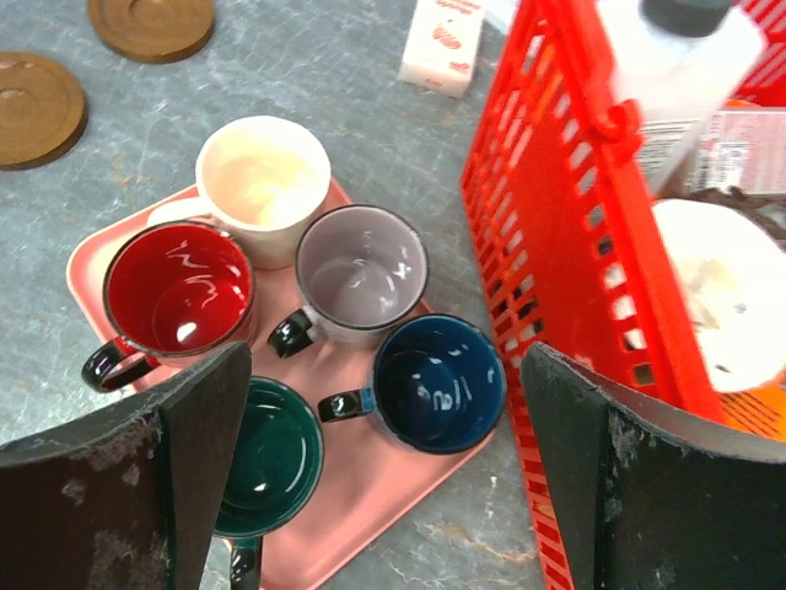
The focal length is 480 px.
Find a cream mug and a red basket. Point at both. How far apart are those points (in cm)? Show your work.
Cream mug: at (263, 166), depth ≈ 35.9 cm
Red basket: at (558, 202), depth ≈ 26.5 cm
Difference across the image ≈ 19.3 cm
Depth difference = 35.9 − 26.5 = 9.4 cm
Distance = √(difference across the image² + depth difference²) = √(19.3² + 9.4²) = 21.5 cm
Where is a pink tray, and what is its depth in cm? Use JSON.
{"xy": [375, 479], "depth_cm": 35.8}
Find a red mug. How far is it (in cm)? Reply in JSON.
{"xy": [178, 282], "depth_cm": 35.9}
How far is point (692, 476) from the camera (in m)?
0.07
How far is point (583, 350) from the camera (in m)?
0.26
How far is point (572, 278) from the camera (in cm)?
25.8
